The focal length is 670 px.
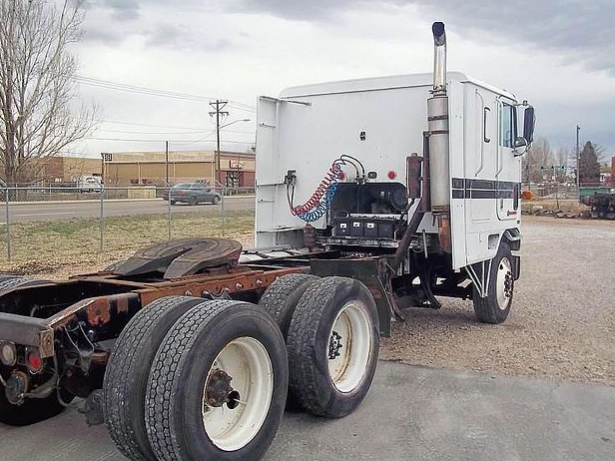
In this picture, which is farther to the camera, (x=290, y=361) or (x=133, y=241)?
(x=133, y=241)

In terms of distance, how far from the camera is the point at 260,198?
8.43m

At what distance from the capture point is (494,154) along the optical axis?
27.0ft

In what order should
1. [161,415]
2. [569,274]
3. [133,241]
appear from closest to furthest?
1. [161,415]
2. [569,274]
3. [133,241]

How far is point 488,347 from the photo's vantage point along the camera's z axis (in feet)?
24.6

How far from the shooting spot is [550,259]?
16540 millimetres

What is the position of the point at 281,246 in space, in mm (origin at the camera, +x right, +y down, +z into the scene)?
(-325, 202, 8298)

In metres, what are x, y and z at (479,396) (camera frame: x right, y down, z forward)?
(1.47, 1.41, 5.74)

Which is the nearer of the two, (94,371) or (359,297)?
(94,371)

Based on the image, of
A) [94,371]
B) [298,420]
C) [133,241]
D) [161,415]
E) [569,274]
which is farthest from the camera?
[133,241]

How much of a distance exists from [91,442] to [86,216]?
20542mm

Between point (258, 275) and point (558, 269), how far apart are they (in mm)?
10754

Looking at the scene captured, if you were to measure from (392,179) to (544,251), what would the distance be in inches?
481

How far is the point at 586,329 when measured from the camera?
8.40m

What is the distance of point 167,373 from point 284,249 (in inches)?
179

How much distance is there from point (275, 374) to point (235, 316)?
589 mm

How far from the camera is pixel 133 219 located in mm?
24399

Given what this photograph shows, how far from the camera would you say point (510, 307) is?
9.85 m

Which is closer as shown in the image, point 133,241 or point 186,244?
point 186,244

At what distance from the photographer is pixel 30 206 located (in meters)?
29.6

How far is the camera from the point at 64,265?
13.9 metres

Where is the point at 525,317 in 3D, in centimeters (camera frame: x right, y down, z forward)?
(299, 120, 926)

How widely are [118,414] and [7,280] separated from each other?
1.93 metres
